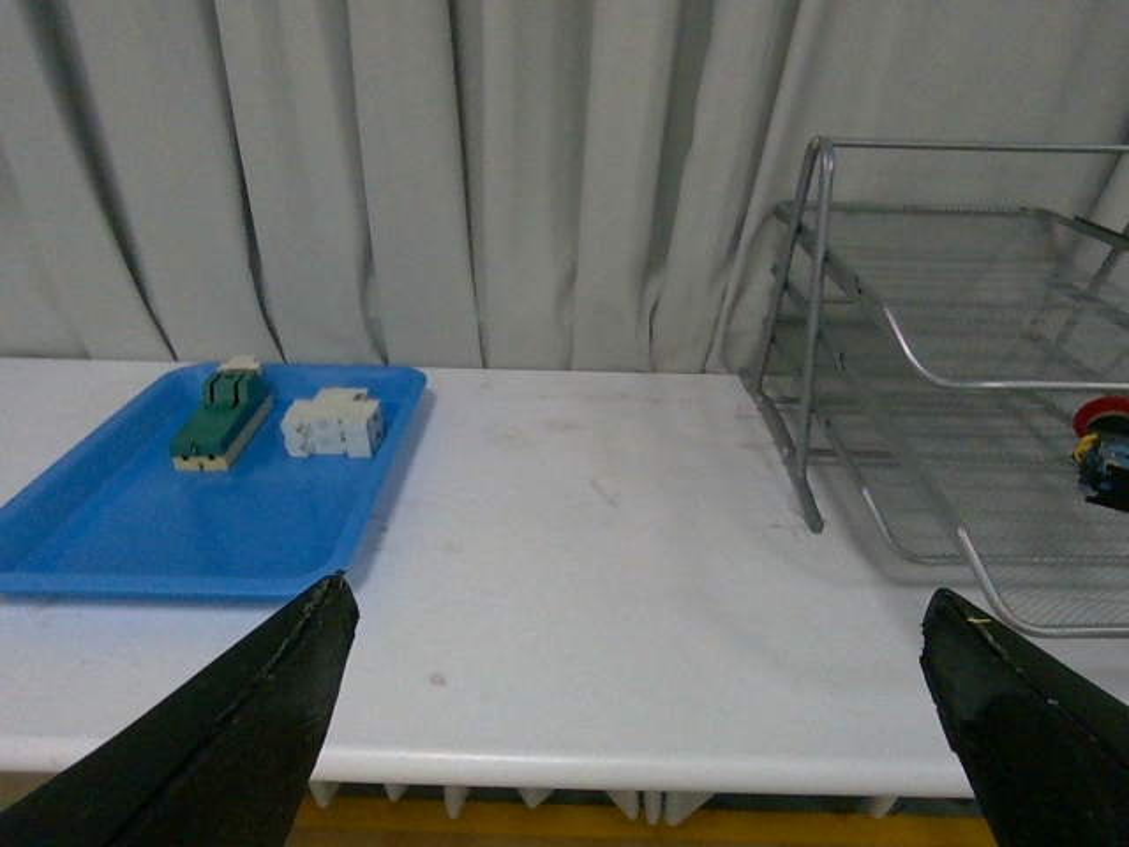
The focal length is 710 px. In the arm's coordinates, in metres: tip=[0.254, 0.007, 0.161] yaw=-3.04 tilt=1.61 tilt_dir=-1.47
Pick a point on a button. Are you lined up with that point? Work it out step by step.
Button: at (1103, 442)
Where the gripper would land if lowered straight down: below the image
Offset right in the image: about 0.313 m
Offset up in the image: about 0.282 m
Image right, in the arm's axes = (cos(yaw), sin(yaw)) = (cos(-3.04), sin(-3.04)) = (-0.995, -0.101)
Image up, in the arm's axes = (-sin(yaw), cos(yaw)) = (0.101, -0.995)
Move = offset right * image right + offset up * image up = 0.313 * (-0.995, -0.101) + 0.282 * (0.101, -0.995) = (-0.283, -0.312) m
Goal = tip + move = (0.254, 0.007) + (-0.283, -0.312) = (-0.029, -0.305) m
Distance to move = sqrt((-0.283)^2 + (-0.312)^2) = 0.421 m
Lined up (within 0.02 m)? 0.421 >= 0.02, so no
